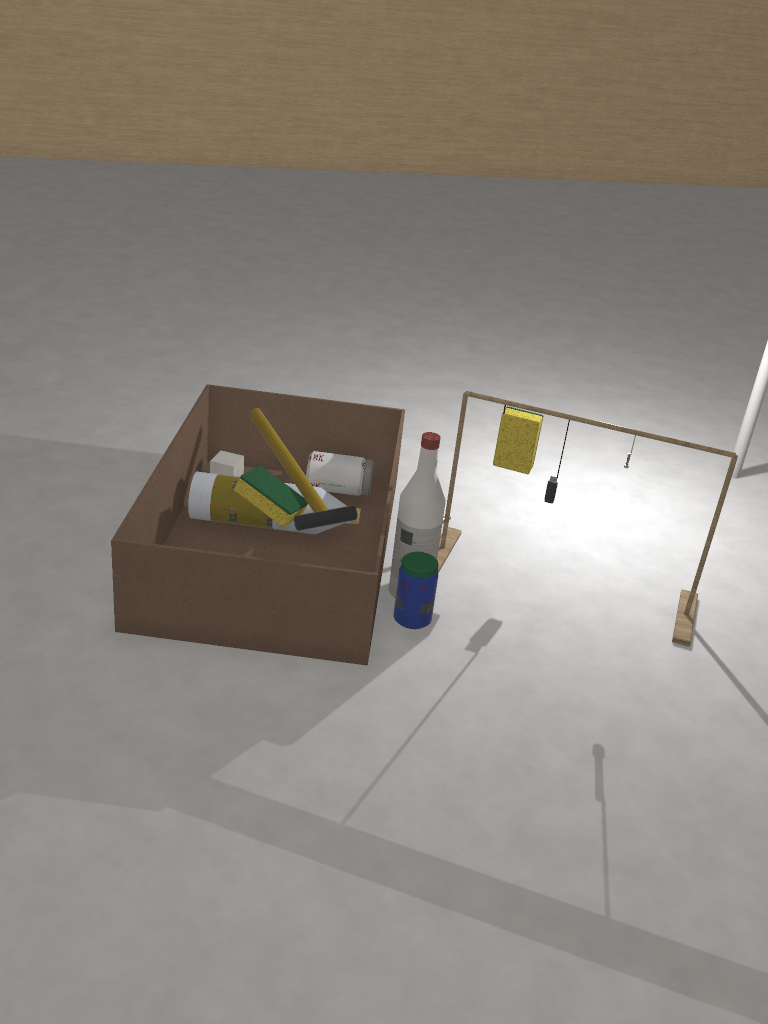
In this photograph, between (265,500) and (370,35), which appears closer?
(265,500)

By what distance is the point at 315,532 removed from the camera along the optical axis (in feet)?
6.101

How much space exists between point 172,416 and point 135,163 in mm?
2507

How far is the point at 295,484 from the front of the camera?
1832mm

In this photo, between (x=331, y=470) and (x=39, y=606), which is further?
(x=331, y=470)

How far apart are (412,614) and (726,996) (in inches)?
28.34

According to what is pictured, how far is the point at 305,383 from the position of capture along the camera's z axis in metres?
2.494

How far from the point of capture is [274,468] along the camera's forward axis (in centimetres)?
209.4

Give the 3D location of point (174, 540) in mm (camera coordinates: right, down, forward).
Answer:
(-378, 51, 1822)

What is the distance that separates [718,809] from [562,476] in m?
0.950

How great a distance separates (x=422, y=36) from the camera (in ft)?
14.477

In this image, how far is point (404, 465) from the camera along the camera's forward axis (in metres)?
2.169

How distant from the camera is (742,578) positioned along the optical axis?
1909mm

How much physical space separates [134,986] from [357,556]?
0.898m

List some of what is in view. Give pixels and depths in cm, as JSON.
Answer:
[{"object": "jar", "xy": [340, 473], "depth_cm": 198.1}, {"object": "sponge", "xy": [271, 495], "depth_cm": 176.4}]

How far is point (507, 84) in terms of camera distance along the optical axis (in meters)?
4.621

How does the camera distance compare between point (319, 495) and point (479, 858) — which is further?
point (319, 495)

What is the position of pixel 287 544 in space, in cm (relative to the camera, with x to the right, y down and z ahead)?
(-17.6, 5.9, 184.8)
